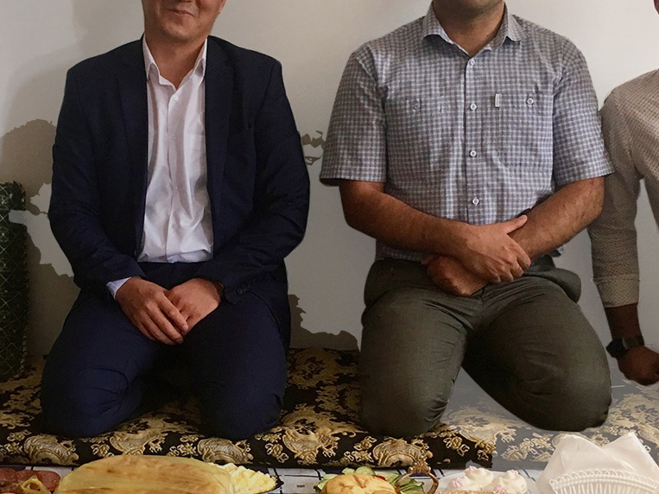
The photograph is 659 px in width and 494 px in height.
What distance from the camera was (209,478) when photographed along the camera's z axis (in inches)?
55.1

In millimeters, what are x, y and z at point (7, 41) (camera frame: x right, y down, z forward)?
(-818, -530, 2311)

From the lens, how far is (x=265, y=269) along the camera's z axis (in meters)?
2.19

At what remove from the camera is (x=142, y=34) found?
2375 mm

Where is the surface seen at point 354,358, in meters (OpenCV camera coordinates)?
(0.06, 0.28, 2.44)

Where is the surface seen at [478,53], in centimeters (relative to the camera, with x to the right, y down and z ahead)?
(33, -44, 228)

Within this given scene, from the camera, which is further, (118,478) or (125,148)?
(125,148)

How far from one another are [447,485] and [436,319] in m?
0.61

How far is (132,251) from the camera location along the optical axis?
220cm

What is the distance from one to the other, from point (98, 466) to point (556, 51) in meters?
1.48

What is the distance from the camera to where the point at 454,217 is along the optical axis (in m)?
2.27

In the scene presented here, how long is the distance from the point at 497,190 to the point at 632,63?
0.45 meters

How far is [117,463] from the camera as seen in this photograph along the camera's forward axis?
142 centimetres

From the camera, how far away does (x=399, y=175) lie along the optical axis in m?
2.30

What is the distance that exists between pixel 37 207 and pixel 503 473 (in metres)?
1.38

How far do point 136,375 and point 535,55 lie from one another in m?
1.17

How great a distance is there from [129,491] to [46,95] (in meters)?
1.34

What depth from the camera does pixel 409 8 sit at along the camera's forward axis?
241 cm

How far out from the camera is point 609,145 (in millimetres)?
2368

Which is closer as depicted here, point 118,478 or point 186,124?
point 118,478

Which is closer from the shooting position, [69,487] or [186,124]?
[69,487]
